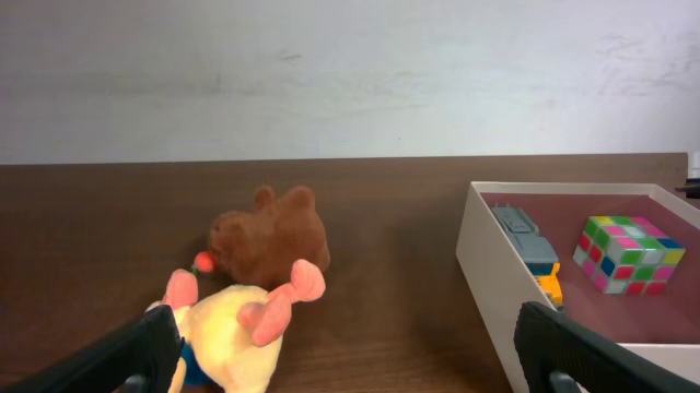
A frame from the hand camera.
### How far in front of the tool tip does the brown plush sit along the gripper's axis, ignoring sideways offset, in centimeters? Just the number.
20.3

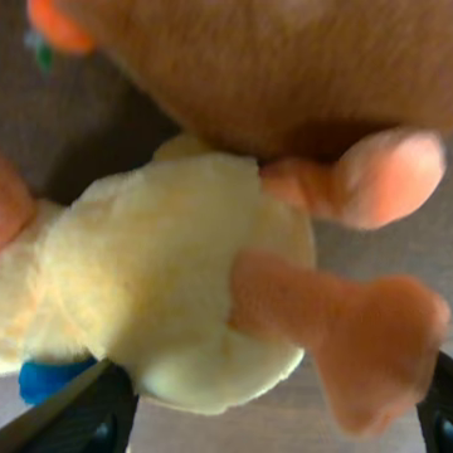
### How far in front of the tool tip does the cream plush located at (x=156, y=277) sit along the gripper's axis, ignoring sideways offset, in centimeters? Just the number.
1.3

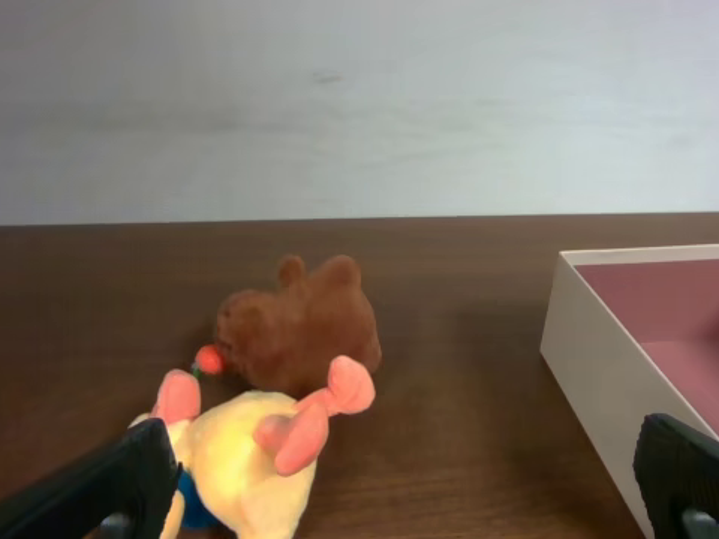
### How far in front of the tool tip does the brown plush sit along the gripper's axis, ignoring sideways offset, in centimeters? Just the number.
20.3

